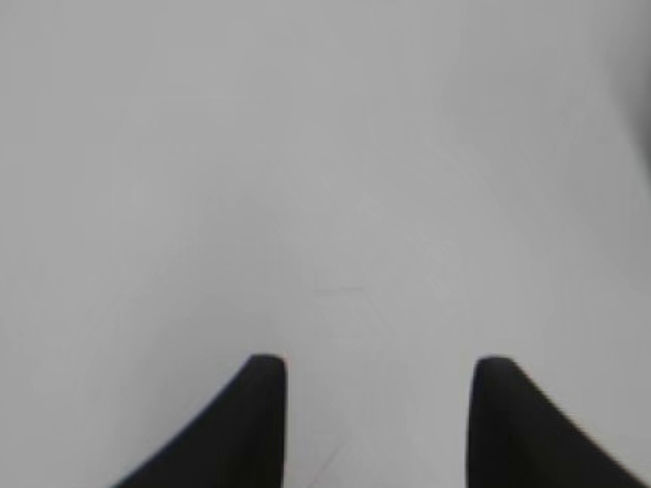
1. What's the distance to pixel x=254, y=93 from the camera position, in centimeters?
51.9 centimeters from the camera.
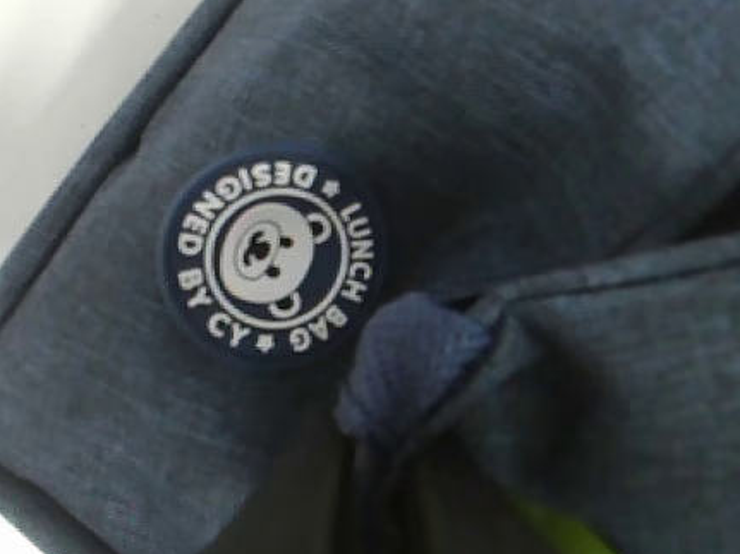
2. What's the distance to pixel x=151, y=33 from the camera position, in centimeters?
21.5 centimeters from the camera.
